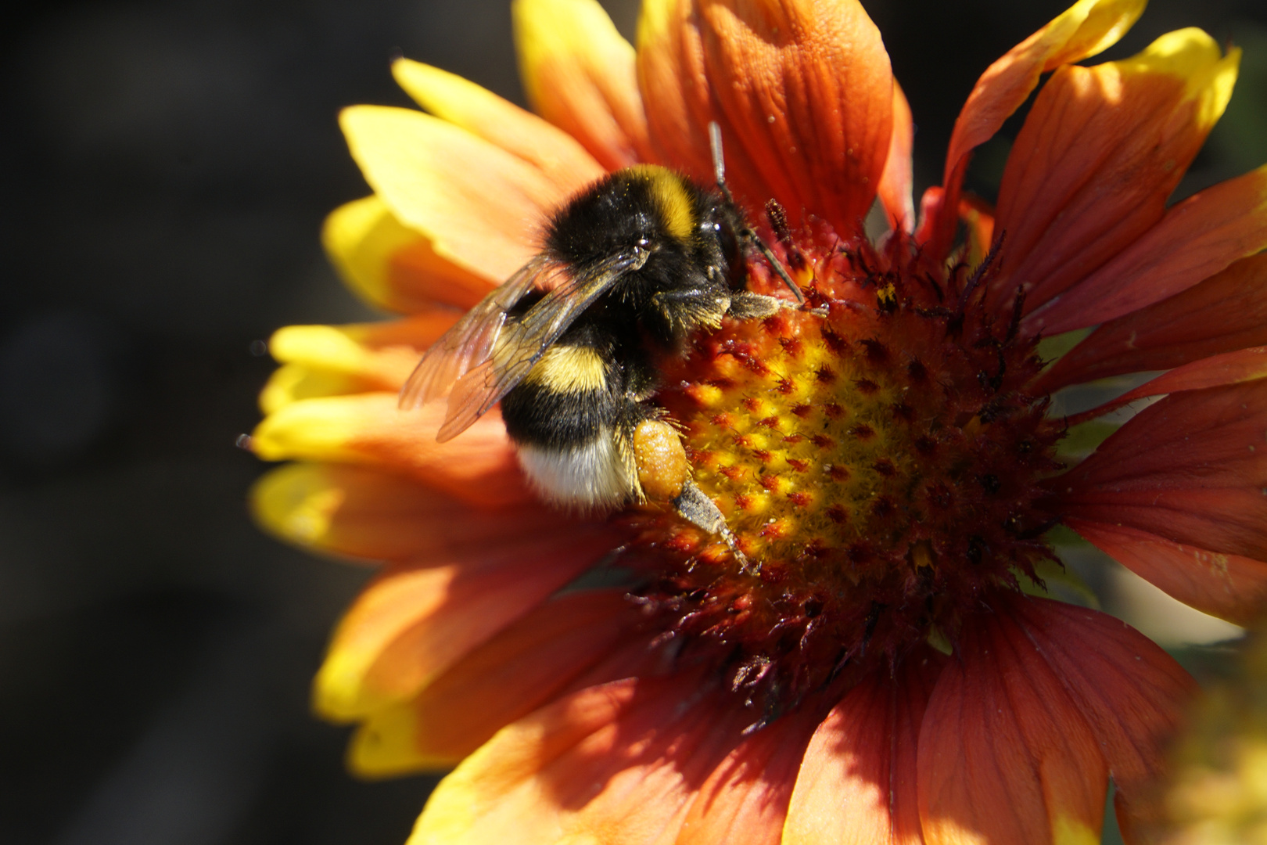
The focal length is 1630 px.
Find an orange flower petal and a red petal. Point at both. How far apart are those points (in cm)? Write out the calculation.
Orange flower petal: pixel (385, 515), depth ≈ 8.8 cm
Red petal: pixel (441, 617), depth ≈ 8.6 cm
Offset in the image plane ≈ 0.6 cm
Depth offset = 8.8 - 8.6 = 0.2 cm
Straight-line distance = sqrt(offset in the image plane^2 + depth offset^2) = sqrt(0.6^2 + 0.2^2) = 0.6 cm
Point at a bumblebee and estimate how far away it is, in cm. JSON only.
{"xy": [602, 339], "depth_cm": 7.5}
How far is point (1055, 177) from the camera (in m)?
0.08
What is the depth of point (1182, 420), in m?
0.07
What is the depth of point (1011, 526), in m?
0.07
